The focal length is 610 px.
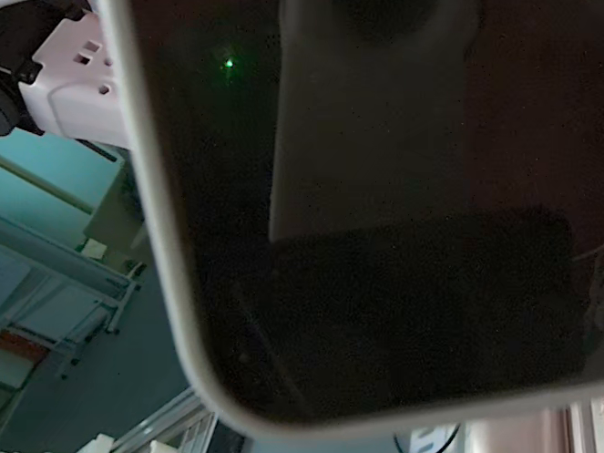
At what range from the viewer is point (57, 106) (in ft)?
1.322

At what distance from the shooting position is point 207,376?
7.1 cm

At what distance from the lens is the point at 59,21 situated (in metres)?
0.406

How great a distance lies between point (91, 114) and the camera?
401 millimetres
